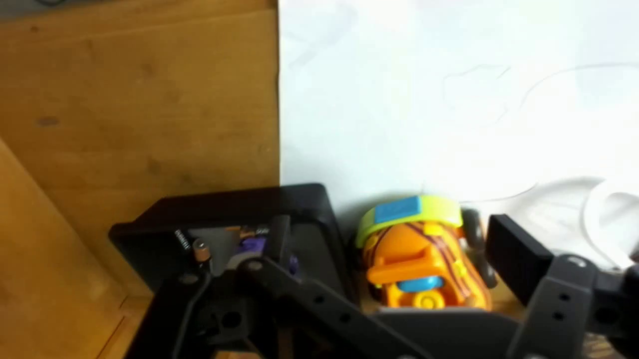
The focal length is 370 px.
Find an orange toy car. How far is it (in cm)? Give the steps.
Pixel: (424, 255)
Edges: (366, 277), (462, 247)
Size in the image = √((462 - 366)² + (277 - 247)²) = 101 px
True size ≈ 6.2 cm
Depth = focal length · true size / size in the image = 370 · 6.2 / 101 = 22.7 cm
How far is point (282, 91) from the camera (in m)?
0.22
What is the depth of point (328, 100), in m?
0.22
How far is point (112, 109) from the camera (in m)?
0.25
